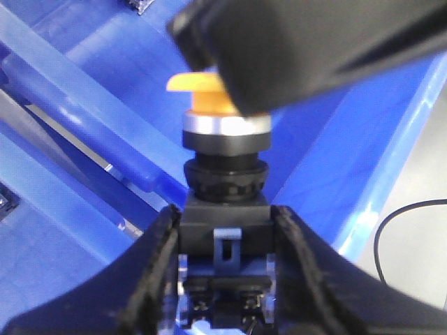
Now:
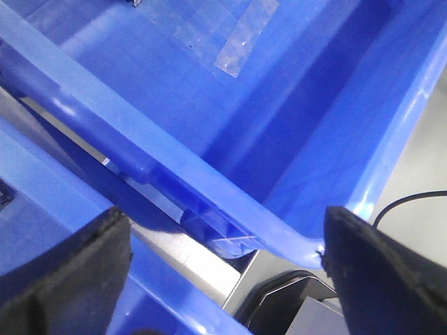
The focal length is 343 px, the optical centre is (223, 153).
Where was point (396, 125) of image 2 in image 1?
[400, 135]
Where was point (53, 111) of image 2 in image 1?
[59, 120]
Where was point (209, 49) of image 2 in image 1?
hidden
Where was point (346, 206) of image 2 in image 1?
[350, 215]
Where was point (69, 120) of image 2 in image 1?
[75, 129]
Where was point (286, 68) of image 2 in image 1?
hidden
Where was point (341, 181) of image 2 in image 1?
[345, 190]
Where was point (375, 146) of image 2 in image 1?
[379, 155]
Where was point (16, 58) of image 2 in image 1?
[23, 67]
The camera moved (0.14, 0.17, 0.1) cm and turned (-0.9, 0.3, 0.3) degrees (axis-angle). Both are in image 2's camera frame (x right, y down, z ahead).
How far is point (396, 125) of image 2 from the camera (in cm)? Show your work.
Match in image 1: (400, 135)
Lens distortion: small
Corrected for the turn = (400, 135) rotated by (0.9, -0.3, -0.3) degrees = (398, 129)
Disparity in y = 129 - 125 = 4 px, too small to triangulate
Depth by eye: about 21.5 cm
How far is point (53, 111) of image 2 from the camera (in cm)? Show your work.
Match in image 1: (59, 120)
Lens distortion: small
Corrected for the turn = (59, 120) rotated by (0.9, -0.3, -0.3) degrees = (56, 115)
Disparity in y = 115 - 111 = 4 px, too small to triangulate
Depth by eye: about 19.0 cm
